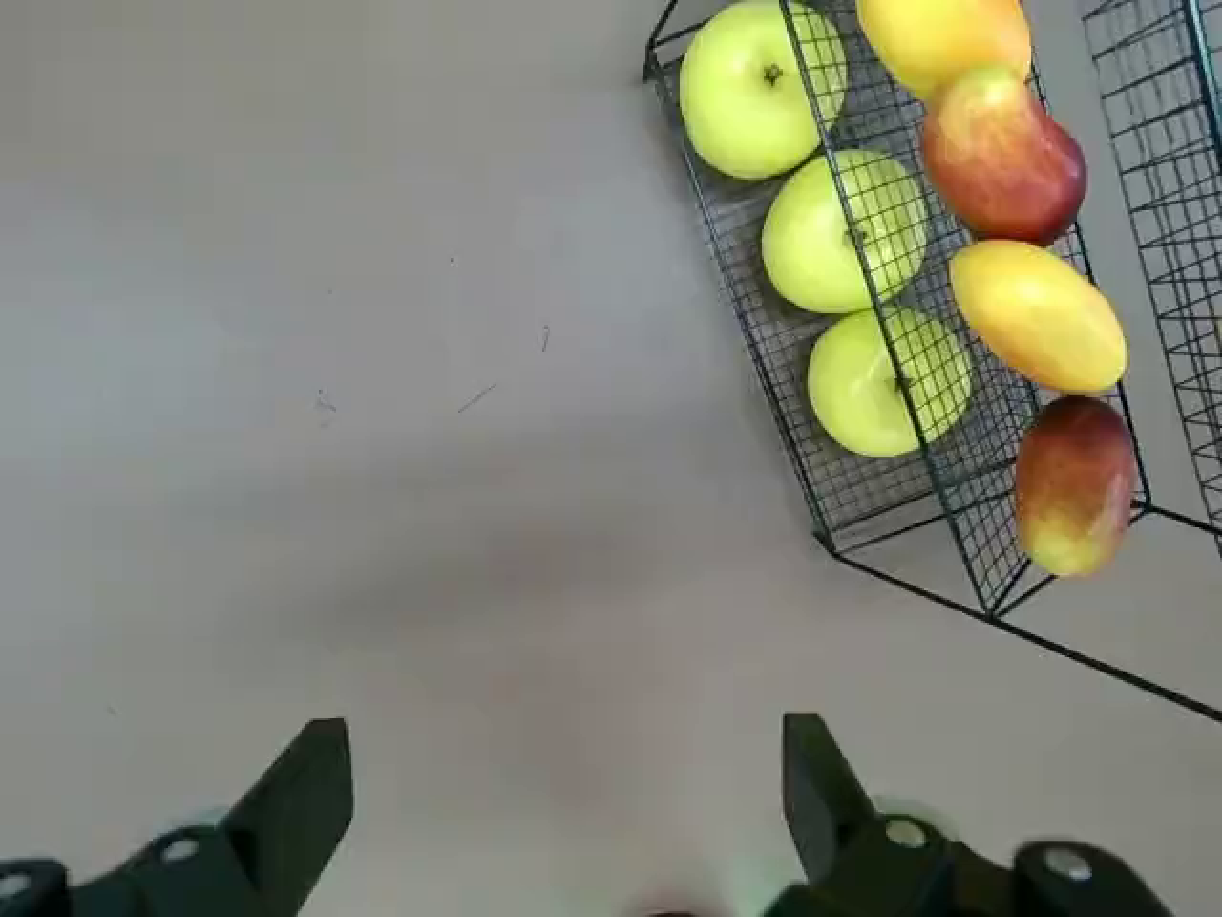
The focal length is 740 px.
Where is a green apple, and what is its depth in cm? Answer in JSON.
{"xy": [812, 262], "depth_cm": 49.3}
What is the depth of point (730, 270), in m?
0.583
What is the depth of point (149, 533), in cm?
62.9
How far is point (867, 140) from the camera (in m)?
0.534
